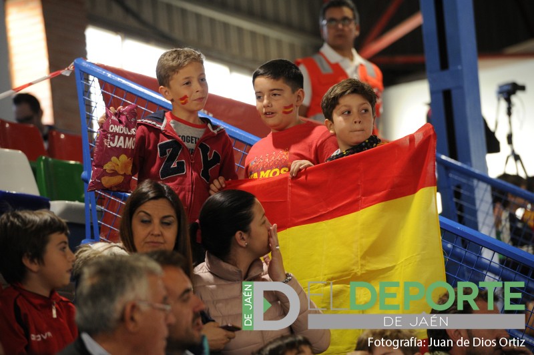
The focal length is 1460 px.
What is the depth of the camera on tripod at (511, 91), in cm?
1524.0
